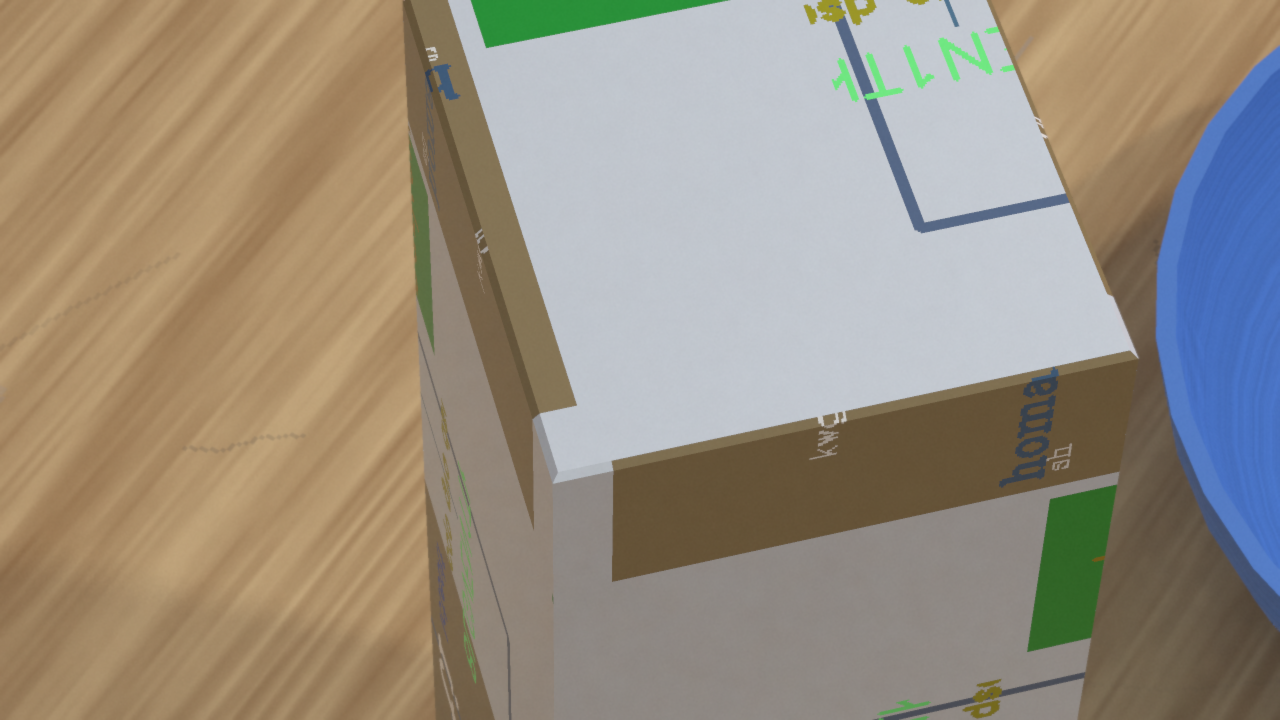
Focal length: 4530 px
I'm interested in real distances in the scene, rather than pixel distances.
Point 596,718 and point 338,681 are 17.7 centimetres apart.
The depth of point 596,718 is 52.7 centimetres.
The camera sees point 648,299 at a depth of 50.0 centimetres.
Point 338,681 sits 70.0 centimetres from the camera.
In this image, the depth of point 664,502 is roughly 49.5 centimetres.
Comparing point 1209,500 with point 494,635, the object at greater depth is point 1209,500.
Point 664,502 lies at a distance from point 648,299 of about 2.3 centimetres.
